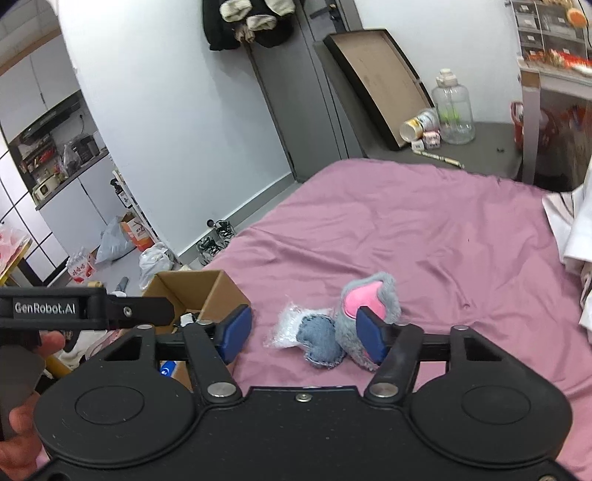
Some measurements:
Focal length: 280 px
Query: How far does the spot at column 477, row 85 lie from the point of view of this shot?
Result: 69.9 cm
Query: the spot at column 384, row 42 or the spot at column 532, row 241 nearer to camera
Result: The spot at column 532, row 241
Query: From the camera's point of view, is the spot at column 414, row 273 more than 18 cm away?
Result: Yes
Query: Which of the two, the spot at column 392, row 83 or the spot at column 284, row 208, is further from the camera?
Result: The spot at column 392, row 83
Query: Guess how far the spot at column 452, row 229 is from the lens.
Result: 38.5 cm
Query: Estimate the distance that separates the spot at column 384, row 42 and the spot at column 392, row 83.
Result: 20.2 cm
